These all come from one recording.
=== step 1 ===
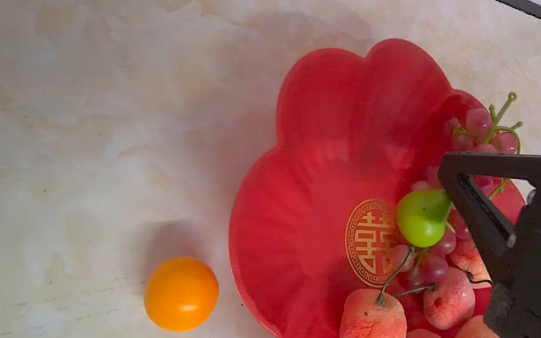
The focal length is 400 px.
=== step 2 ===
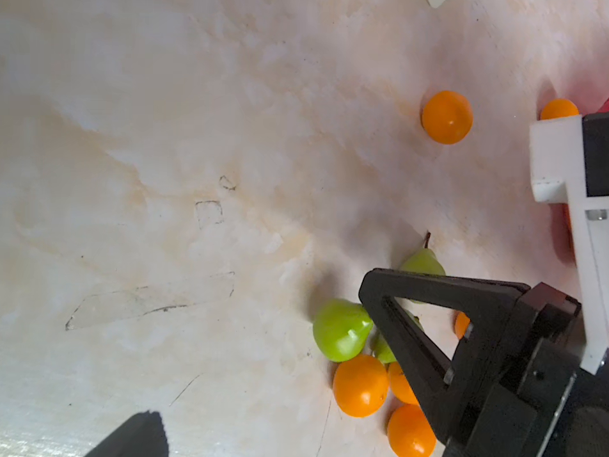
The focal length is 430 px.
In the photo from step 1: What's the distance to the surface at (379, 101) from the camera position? 278 mm
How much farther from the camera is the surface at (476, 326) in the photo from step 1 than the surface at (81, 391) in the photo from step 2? 51 mm
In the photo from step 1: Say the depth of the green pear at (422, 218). 217 mm
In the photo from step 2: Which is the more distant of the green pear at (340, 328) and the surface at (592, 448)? the green pear at (340, 328)
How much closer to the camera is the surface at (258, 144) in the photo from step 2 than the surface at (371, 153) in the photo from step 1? 74 mm
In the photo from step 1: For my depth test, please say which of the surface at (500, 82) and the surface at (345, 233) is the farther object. the surface at (500, 82)
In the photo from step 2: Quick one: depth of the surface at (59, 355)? 188 mm
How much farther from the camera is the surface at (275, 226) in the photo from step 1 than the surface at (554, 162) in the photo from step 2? 68 mm
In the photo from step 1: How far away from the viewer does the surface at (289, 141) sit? 217 mm
